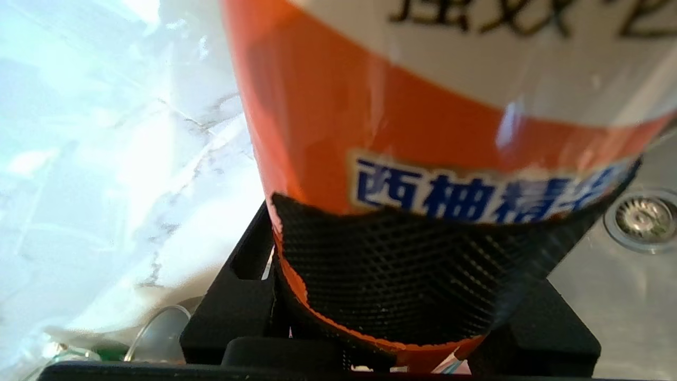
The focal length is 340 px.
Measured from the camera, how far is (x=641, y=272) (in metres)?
0.538

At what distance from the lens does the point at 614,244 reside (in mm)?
573

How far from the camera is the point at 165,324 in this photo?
2.055 feet

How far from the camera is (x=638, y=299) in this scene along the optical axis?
525 mm

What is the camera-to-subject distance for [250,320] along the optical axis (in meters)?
0.077

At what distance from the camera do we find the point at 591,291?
1.845 feet

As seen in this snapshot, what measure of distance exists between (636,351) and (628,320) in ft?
0.142

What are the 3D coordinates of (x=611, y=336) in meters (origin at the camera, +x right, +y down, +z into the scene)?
(0.416, 0.220, 0.524)

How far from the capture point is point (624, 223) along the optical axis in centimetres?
57.7

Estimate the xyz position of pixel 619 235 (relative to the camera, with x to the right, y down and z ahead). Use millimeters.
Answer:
(468, 70, 574)

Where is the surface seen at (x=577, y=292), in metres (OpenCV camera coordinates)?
(0.397, 0.165, 0.572)

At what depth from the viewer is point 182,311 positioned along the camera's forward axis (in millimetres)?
632

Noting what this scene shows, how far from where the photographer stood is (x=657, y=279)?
524 millimetres
